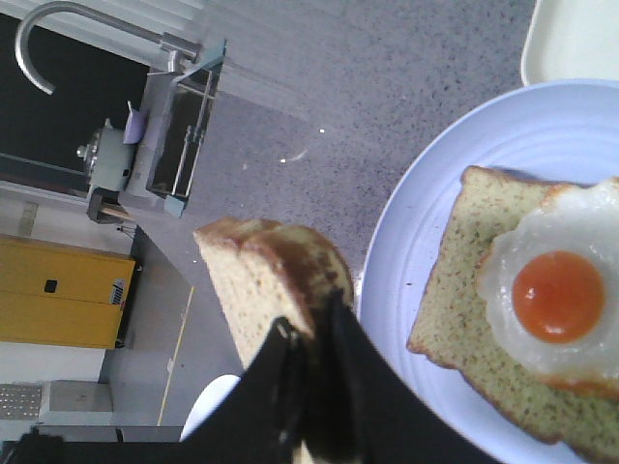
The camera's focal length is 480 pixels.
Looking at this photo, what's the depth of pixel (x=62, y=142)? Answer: About 70.2 in from the camera.
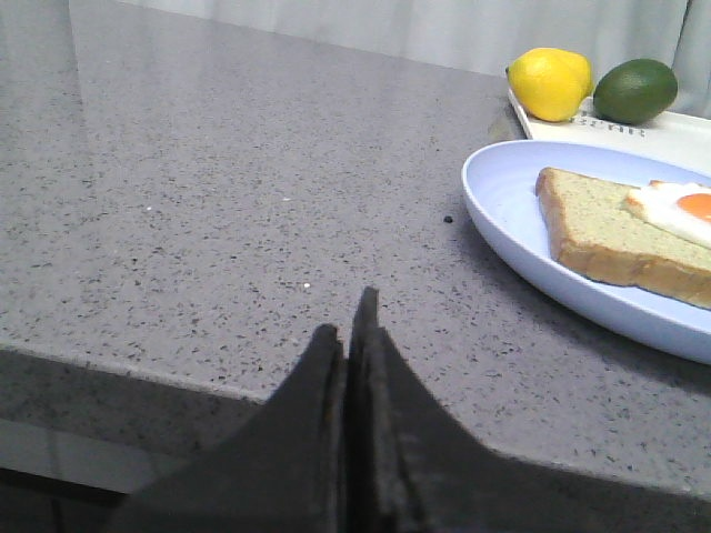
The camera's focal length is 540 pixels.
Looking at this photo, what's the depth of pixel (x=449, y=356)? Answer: About 8.6 in from the camera.
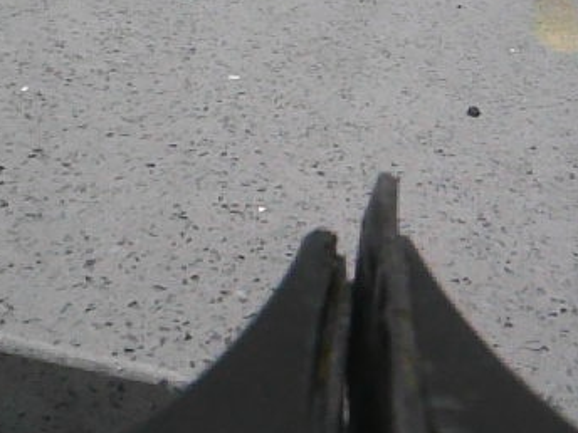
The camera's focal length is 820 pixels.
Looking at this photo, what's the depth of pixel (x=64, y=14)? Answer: About 13.6 in from the camera.
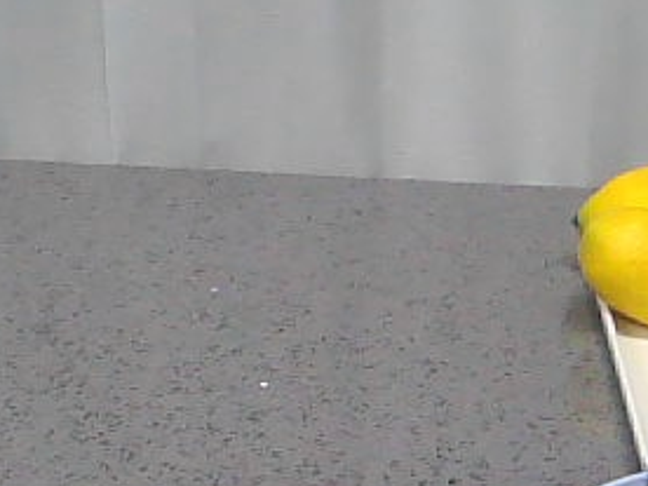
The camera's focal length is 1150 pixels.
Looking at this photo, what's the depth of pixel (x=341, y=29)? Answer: About 29.4 in from the camera.
